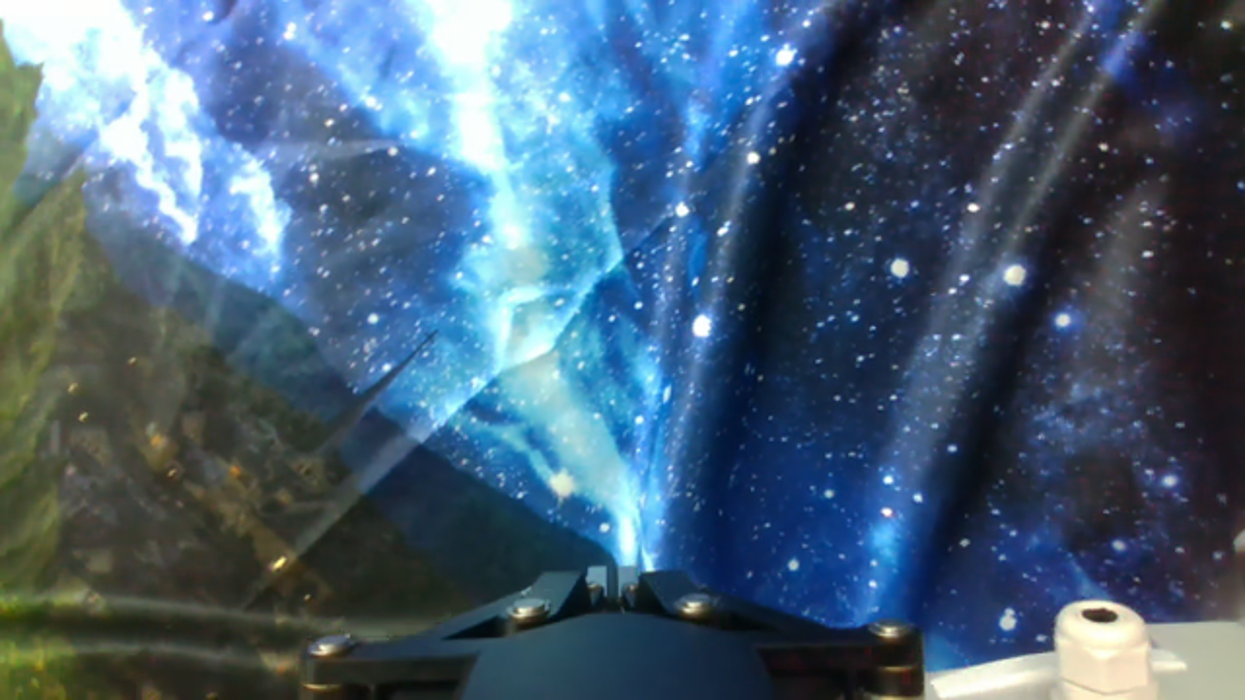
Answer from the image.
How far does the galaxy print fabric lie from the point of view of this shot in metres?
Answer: About 0.401 meters
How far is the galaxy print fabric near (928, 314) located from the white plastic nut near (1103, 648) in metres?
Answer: About 0.177 meters
